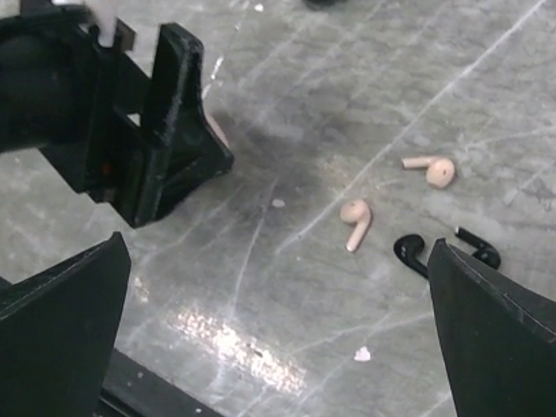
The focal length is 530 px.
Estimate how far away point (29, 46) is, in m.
0.22
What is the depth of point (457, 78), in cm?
33.2
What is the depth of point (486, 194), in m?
0.31
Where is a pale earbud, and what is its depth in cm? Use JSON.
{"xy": [355, 212], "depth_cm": 31.8}
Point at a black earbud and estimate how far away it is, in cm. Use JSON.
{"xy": [488, 249], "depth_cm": 30.0}
